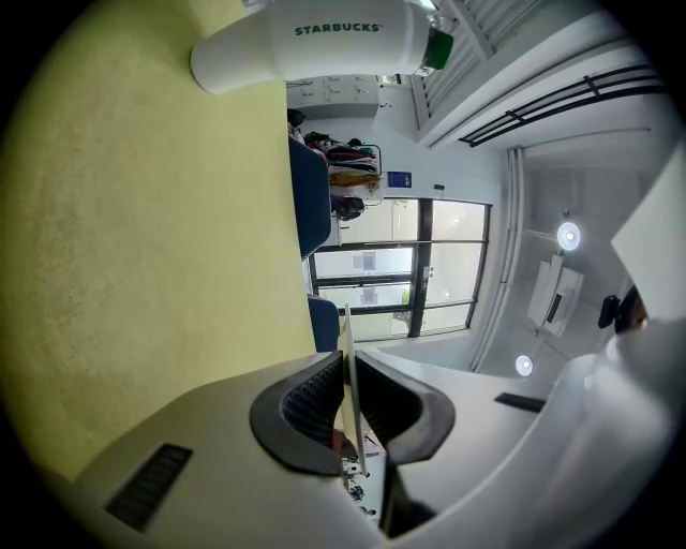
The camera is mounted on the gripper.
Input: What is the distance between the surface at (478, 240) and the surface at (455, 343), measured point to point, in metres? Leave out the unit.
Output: 2.959
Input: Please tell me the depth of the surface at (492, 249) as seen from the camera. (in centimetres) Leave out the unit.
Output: 328.8
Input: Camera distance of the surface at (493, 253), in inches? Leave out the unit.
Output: 128.5
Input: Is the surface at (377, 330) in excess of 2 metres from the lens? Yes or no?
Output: yes
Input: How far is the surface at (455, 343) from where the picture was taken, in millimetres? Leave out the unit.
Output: 3998
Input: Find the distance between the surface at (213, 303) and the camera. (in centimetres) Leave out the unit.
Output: 13.9
